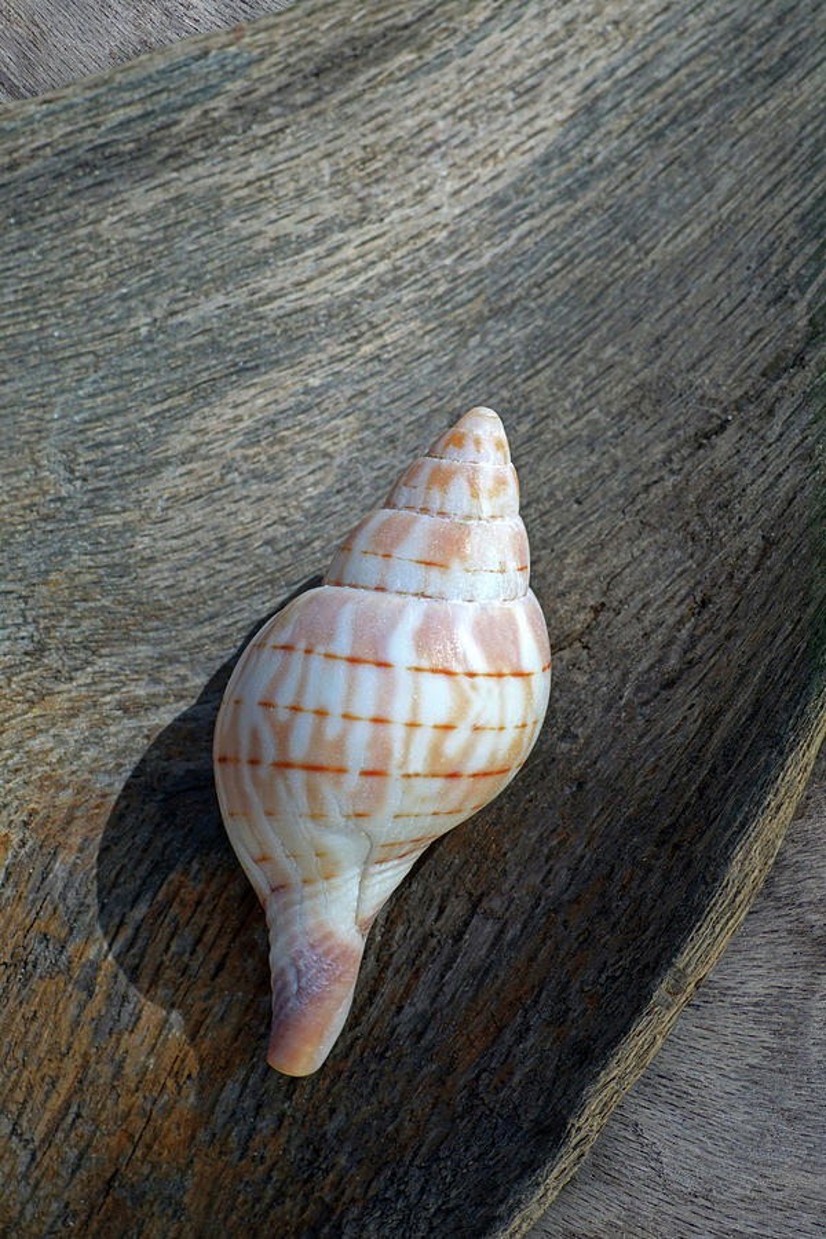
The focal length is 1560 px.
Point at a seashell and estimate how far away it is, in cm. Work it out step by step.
Location: (379, 716)
Opposite edges: (269, 1057), (494, 413)
Size in the image = √((494 - 269)² + (1057 - 413)²) = 682 px
Actual size ≈ 7.4 cm
Depth = focal length × actual size / size in the image = 1560 × 7.4 / 682 = 16.9 cm
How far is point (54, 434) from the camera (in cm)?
18.9
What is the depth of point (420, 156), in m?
0.194
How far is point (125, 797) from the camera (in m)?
0.184
